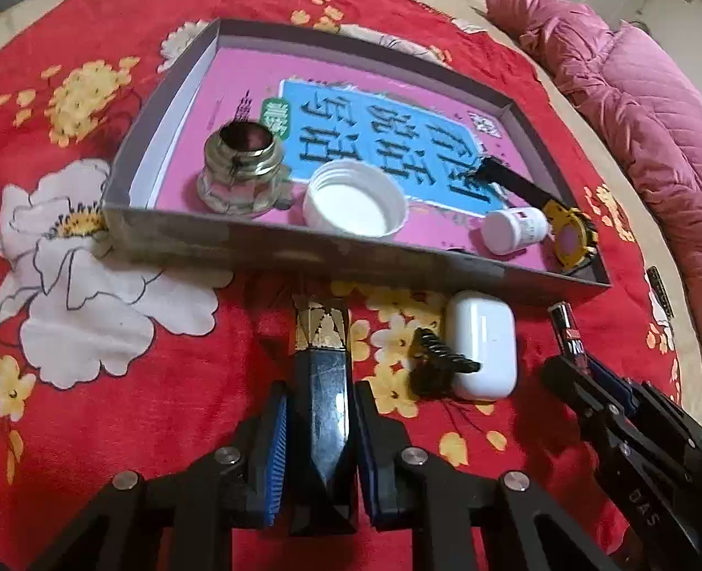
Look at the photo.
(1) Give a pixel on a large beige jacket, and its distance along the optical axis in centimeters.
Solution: not in frame
(2) Find the white earbud case. Give the pixel, then the depth in centimeters.
Solution: (484, 348), 15.9 cm
(3) Can the camera see the white pill bottle right now?
Solution: yes
(4) From the camera, how far is the grey box at (271, 249)? Use centimeters.
Solution: 13.5 cm
